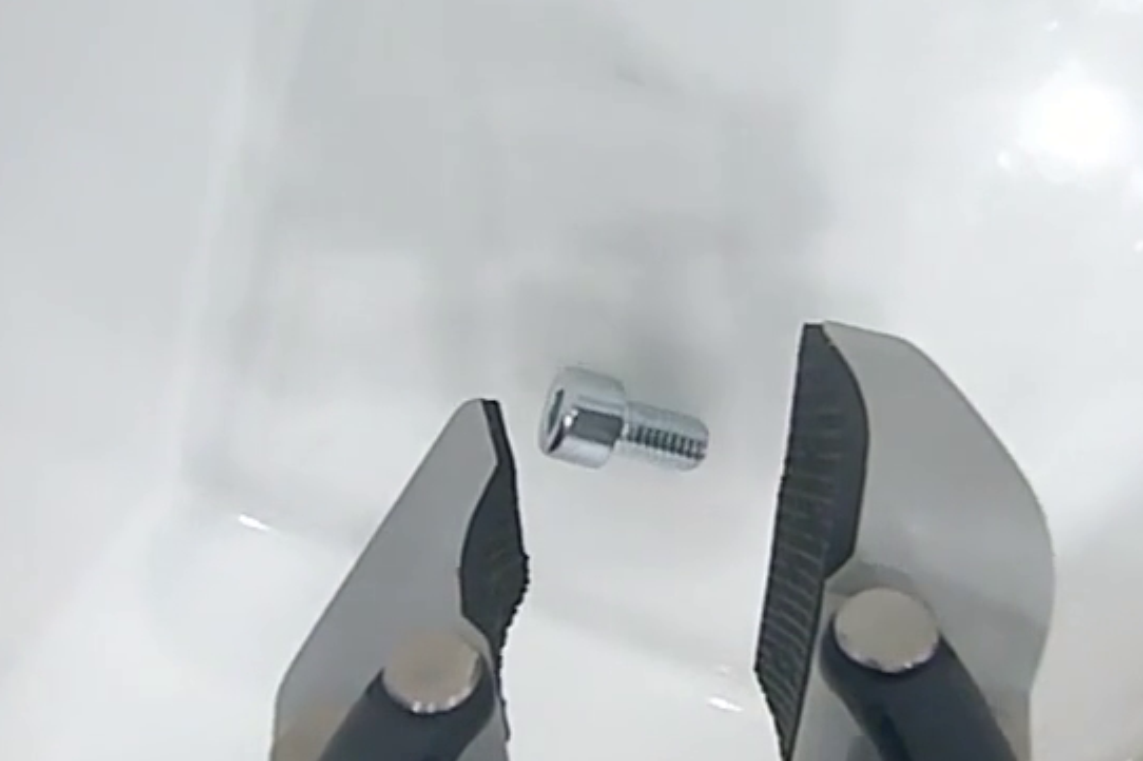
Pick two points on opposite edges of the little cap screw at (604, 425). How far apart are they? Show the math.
True span ≈ 2.5 cm
Endpoints: (545, 406), (705, 459)
Apparent span = √((705 − 545)² + (459 − 406)²) = 169 px
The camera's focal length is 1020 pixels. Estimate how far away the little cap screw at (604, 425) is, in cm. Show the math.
Distance from the camera = focal length × true span / apparent span = 1020 × 2.5 / 169 = 15.1 cm
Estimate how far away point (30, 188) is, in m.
0.130
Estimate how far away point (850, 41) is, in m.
0.116
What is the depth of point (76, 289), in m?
0.138
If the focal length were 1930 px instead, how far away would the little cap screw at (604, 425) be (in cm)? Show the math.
Distance from the camera = focal length × true span / apparent span = 1930 × 2.5 / 169 = 28.6 cm
